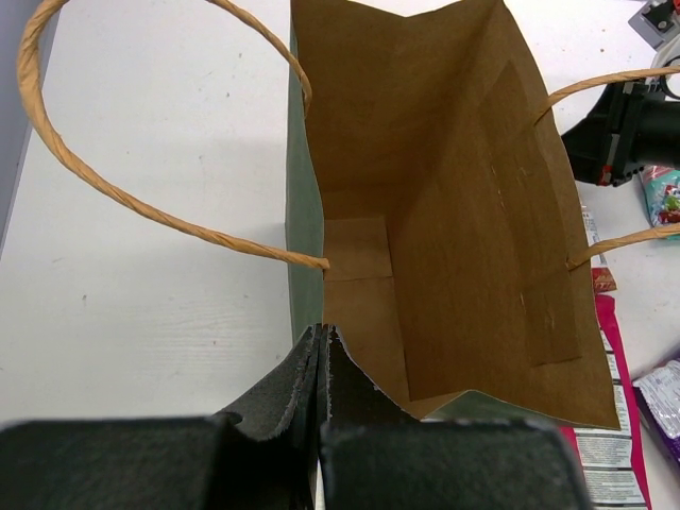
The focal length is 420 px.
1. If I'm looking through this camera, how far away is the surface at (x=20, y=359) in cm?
36.7 cm or so.
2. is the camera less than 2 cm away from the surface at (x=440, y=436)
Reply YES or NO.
NO.
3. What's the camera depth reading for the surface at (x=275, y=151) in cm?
About 47.2 cm from the camera.
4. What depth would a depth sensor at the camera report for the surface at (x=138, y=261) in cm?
41.0 cm.
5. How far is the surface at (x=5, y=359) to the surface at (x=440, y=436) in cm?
My estimate is 46.2 cm.
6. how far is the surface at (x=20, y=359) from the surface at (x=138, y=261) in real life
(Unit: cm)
12.9 cm
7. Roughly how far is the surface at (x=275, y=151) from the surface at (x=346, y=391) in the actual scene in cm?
I get 41.8 cm.
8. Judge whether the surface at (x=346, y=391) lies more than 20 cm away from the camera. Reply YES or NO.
NO.
